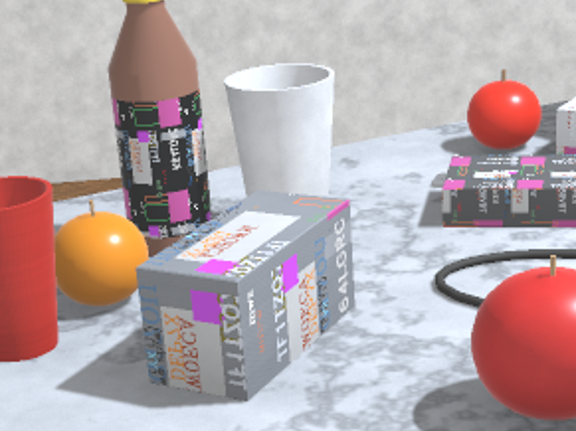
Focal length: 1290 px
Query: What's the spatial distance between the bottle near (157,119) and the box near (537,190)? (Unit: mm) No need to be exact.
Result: 264
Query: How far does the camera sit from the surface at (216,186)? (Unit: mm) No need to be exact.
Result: 1043
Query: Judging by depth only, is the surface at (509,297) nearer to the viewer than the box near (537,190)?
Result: Yes
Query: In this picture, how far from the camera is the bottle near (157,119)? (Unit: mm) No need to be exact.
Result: 867
